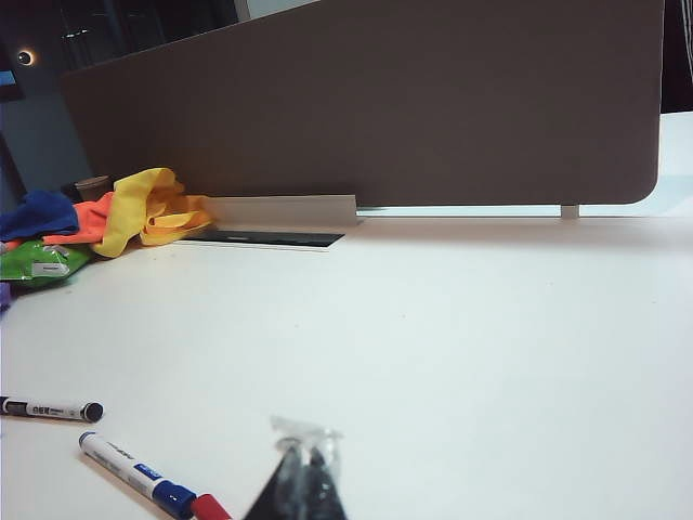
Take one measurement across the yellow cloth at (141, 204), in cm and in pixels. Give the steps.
Physical size ≈ 13.7 cm
Edges: (132, 175), (155, 244)
Apparent size = √((155 − 132)² + (244 − 175)²) = 73 px
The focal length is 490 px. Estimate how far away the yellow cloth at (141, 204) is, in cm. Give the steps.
Distance = focal length × physical size ÷ apparent size = 490 × 13.7 ÷ 73 = 92.0 cm
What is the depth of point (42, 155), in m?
2.96
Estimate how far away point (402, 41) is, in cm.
68.5
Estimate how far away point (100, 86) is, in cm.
104.7
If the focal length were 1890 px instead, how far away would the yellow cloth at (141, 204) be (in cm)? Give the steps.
Distance = focal length × physical size ÷ apparent size = 1890 × 13.7 ÷ 73 = 354.7 cm
